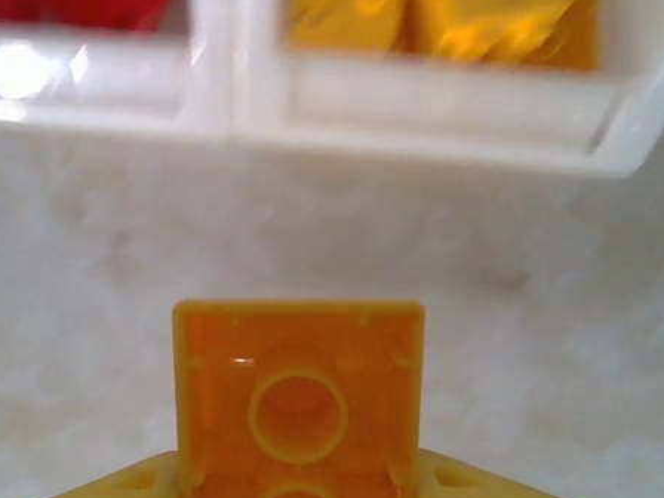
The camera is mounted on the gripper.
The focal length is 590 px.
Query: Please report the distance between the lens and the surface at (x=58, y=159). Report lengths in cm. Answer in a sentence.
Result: The camera sees the surface at (x=58, y=159) at a depth of 19.8 centimeters.
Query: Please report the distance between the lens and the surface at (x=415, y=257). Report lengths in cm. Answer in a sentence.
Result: The camera sees the surface at (x=415, y=257) at a depth of 20.3 centimeters.
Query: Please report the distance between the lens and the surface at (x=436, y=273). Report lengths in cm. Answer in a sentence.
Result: The camera sees the surface at (x=436, y=273) at a depth of 20.2 centimeters.
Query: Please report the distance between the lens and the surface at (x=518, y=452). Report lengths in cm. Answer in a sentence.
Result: The camera sees the surface at (x=518, y=452) at a depth of 19.6 centimeters.
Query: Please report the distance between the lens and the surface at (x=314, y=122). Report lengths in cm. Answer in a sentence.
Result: The camera sees the surface at (x=314, y=122) at a depth of 17.0 centimeters.
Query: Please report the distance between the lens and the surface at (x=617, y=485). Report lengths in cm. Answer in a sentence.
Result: The camera sees the surface at (x=617, y=485) at a depth of 19.7 centimeters.
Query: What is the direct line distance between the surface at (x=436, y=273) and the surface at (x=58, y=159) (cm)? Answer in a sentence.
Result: The direct distance between the surface at (x=436, y=273) and the surface at (x=58, y=159) works out to 13.8 centimeters.
